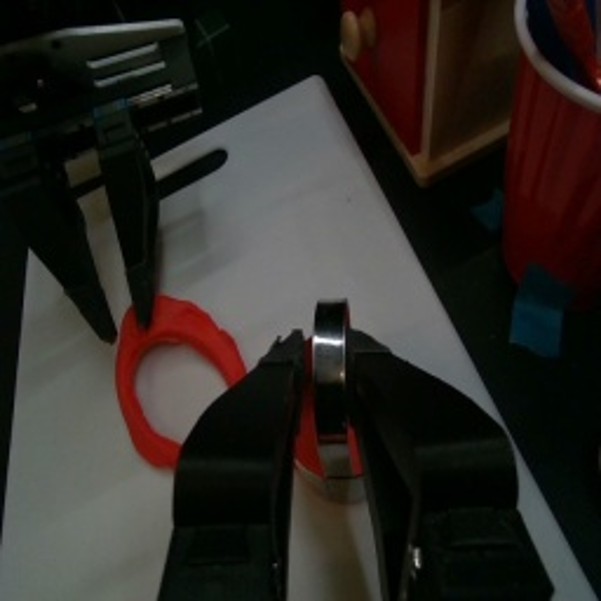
**Find the difference in distance from the camera, the point at column 315, row 111 versus the point at column 381, row 491.**
The difference in camera distance, the point at column 315, row 111 minus the point at column 381, row 491, is 8.2 inches.

**what is distance of the point at column 10, row 348 to the camera**
In this image, the depth of the point at column 10, row 348 is roughly 10.4 inches.

**Quick one: depth of the point at column 36, row 127?**
In this image, the depth of the point at column 36, row 127 is roughly 7.3 inches.

